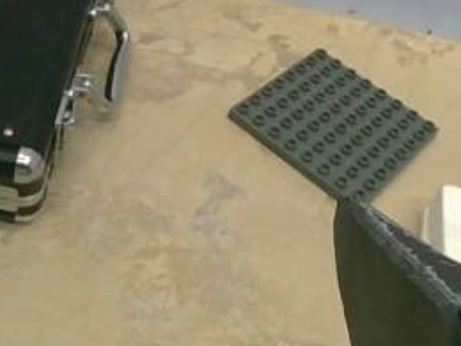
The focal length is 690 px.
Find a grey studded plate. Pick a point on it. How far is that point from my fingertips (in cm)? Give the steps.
Where the fingertips would meet: pixel (160, 216), depth ≈ 14.8 cm
Grey studded plate: pixel (323, 117), depth ≈ 55.7 cm
Ahead = object depth − fingertip depth = 55.7 − 14.8 = 40.9 cm
Right of the fingertips ≈ 10.8 cm
Down from the fingertips ≈ -1.1 cm
Distance = √(ahead² + right² + down²) = √(40.9² + 10.8² + (-1.1)²) = 42.3 cm
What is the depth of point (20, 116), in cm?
42.9
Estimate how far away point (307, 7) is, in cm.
68.3
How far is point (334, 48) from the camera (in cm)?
64.4
